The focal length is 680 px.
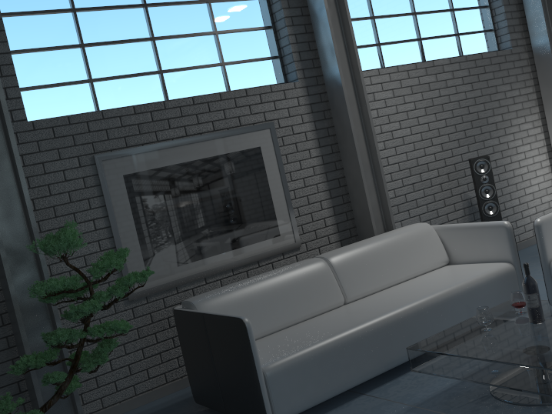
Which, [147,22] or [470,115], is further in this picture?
[470,115]

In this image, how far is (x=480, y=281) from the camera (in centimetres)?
451

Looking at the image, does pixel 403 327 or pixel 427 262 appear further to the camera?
pixel 427 262

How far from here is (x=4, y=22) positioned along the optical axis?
447 cm

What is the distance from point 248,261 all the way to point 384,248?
102 cm

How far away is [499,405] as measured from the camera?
11.1 ft

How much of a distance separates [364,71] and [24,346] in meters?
3.60

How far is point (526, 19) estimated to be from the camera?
726 cm

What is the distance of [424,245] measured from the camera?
5.10m

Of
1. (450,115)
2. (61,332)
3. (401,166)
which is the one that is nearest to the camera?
(61,332)

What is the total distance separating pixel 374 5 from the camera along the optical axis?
633cm

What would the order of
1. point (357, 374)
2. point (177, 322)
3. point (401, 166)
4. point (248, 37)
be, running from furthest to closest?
point (401, 166)
point (248, 37)
point (177, 322)
point (357, 374)

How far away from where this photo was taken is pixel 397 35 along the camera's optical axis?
6466 mm

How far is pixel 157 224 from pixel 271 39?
1927mm

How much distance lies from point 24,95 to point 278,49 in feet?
6.93

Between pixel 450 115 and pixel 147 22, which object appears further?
pixel 450 115

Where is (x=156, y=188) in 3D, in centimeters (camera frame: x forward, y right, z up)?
(476, -84, 13)

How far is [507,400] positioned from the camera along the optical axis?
3383mm

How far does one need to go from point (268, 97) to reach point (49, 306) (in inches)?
92.4

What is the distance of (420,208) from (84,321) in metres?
3.75

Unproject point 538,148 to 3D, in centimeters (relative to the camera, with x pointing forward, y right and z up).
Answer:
(721, 275, 61)

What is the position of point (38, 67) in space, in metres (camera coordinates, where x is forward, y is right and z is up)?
(4.57, -1.61, 0.94)

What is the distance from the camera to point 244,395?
12.0ft
